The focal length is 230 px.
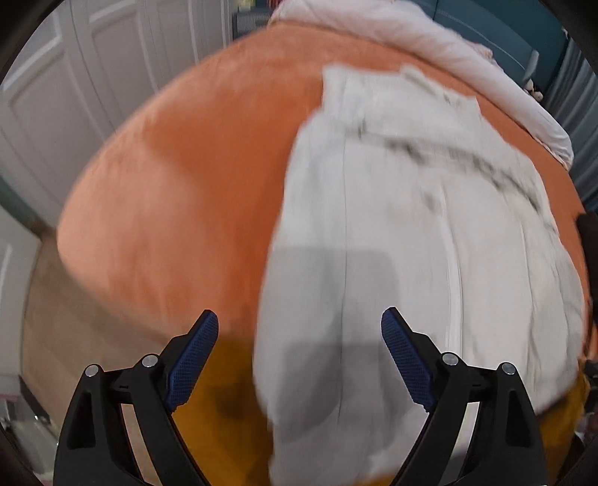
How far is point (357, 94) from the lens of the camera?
0.941ft

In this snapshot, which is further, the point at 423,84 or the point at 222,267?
the point at 423,84

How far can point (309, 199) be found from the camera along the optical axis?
0.582 ft

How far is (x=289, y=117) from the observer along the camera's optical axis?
0.275 meters

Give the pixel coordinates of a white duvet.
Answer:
(430, 45)

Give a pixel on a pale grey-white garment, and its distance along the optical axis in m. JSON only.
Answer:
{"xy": [411, 232], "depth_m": 0.175}

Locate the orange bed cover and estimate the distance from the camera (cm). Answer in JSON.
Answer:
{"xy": [187, 187], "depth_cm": 20.8}

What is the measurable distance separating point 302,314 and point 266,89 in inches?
13.68

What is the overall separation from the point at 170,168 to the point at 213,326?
202mm

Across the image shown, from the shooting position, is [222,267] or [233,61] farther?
[233,61]

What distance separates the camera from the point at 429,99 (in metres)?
0.342

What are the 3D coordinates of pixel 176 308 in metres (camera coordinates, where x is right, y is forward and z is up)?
(-0.097, 0.161, -0.046)

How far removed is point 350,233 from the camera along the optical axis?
0.552 feet

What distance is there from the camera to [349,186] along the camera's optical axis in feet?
0.604

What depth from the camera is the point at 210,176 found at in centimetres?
21.7

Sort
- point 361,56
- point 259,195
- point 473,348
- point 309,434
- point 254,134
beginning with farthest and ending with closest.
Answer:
1. point 361,56
2. point 254,134
3. point 259,195
4. point 473,348
5. point 309,434

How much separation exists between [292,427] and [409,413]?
0.076 meters

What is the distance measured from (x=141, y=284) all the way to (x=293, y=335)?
0.137 meters

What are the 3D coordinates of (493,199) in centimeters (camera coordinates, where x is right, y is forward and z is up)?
(23.3, 20.3, 6.2)

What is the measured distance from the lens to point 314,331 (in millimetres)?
137
